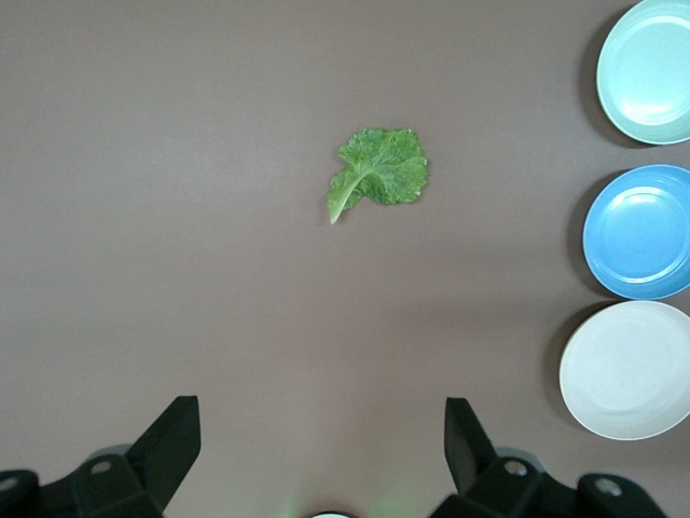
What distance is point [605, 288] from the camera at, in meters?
around 0.643 meters
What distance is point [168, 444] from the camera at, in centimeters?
around 12.5 centimeters
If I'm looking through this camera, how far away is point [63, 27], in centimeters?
around 59.7 centimeters
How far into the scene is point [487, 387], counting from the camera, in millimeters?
around 670 millimeters
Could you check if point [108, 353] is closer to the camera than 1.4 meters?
yes
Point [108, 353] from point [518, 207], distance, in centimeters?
around 68.5 centimeters
